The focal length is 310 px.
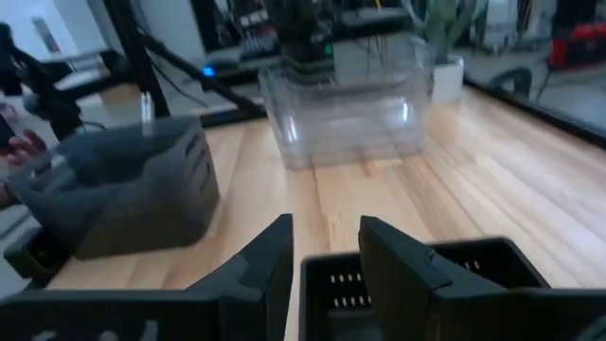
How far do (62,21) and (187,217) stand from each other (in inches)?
187.43

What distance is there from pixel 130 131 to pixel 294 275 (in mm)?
315

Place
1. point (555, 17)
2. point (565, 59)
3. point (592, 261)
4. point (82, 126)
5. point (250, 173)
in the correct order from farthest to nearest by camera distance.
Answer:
point (555, 17)
point (565, 59)
point (82, 126)
point (250, 173)
point (592, 261)

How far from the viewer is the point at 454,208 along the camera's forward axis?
358mm

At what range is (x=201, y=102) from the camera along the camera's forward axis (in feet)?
2.50

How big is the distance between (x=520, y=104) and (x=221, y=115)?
24.19 inches

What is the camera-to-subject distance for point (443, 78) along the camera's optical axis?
1.995 feet

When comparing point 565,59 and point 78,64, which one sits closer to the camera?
point 78,64

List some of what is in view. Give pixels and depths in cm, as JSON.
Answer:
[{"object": "black basket", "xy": [483, 257], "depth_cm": 22.6}]

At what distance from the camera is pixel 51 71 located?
645mm

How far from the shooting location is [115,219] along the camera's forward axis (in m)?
0.34

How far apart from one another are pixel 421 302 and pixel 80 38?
199.08 inches

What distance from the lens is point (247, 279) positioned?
2.41 inches

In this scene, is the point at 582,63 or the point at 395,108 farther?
the point at 582,63

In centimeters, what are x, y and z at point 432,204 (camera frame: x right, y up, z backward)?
(16.0, -3.9, -37.3)

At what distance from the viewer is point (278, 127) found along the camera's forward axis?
1.498 feet

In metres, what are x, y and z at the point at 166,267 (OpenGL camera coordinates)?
(-0.154, -0.110, -0.350)

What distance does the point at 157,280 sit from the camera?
13.15 inches
